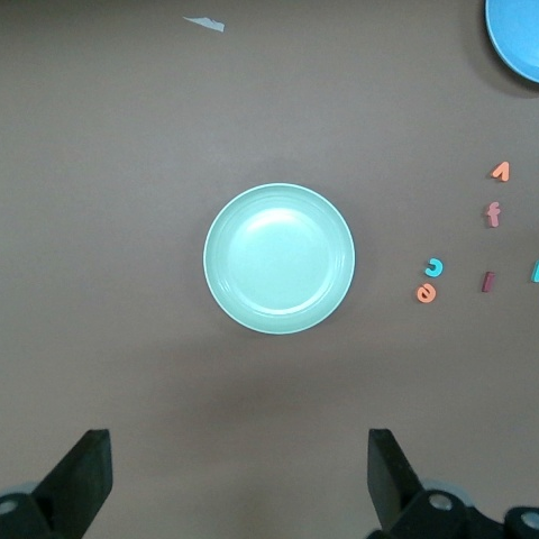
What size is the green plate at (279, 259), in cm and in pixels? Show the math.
Physical size ≈ 19.8 cm
Edge pixels: (279, 183), (279, 334)
Apparent size = 334 − 183 = 151 px
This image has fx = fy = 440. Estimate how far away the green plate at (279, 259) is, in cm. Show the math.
Distance = focal length × physical size / apparent size = 440 × 19.8 / 151 = 57.7 cm
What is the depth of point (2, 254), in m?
0.58
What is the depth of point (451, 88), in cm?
57.5
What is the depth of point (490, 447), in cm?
62.8
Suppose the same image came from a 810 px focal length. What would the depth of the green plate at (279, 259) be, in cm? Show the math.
Distance = focal length × physical size / apparent size = 810 × 19.8 / 151 = 106.2 cm
